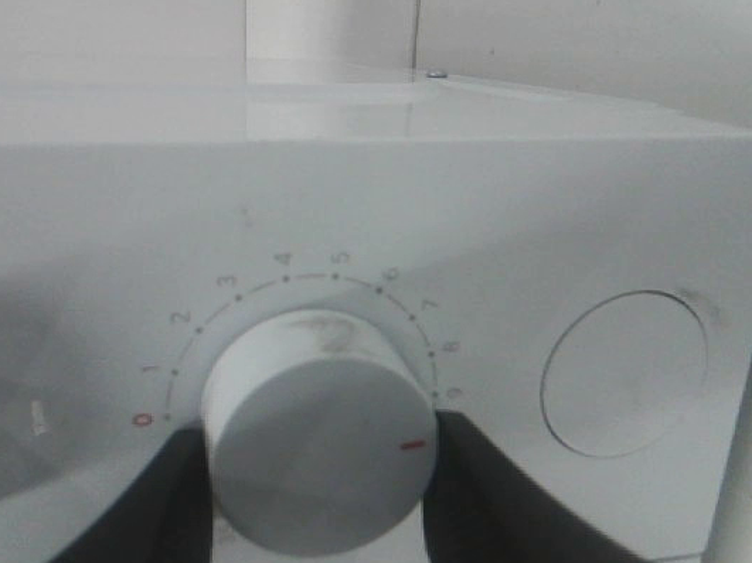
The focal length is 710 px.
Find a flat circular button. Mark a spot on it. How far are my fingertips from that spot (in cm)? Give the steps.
Where the fingertips would meet: pixel (331, 525), depth ~ 11.6 cm
Flat circular button: pixel (622, 374), depth ~ 13.4 cm
Ahead = object depth - fingertip depth = 13.4 - 11.6 = 1.8 cm
Right of the fingertips ~ 5.5 cm
Down from the fingertips ~ -2.3 cm
Total distance = sqrt(ahead**2 + right**2 + down**2) = sqrt(1.8**2 + 5.5**2 + (-2.3)**2) = 6.2 cm
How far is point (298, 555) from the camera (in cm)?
11.1
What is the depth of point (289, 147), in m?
0.108
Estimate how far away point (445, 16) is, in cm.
31.9
